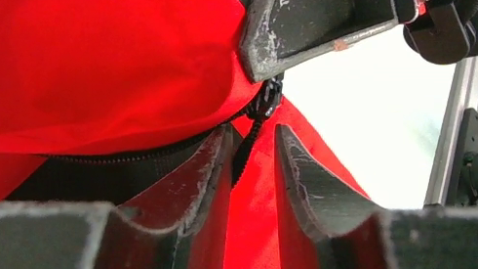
The gap between the jaw tips and the zipper at pixel (x=261, y=106) is about 0.011 meters.
